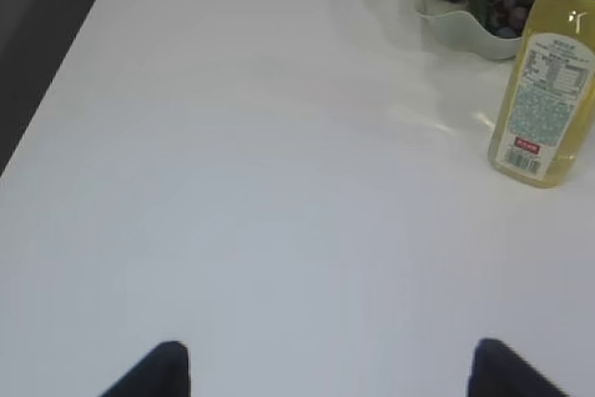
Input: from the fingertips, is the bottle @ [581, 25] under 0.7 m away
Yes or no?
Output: yes
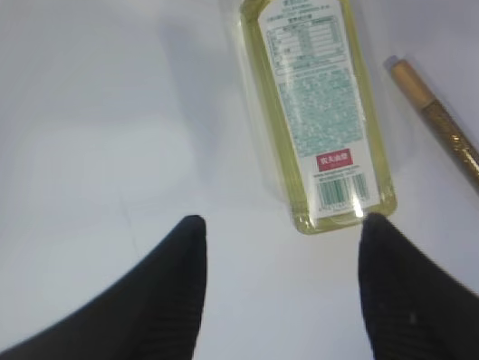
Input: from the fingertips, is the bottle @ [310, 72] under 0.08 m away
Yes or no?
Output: no
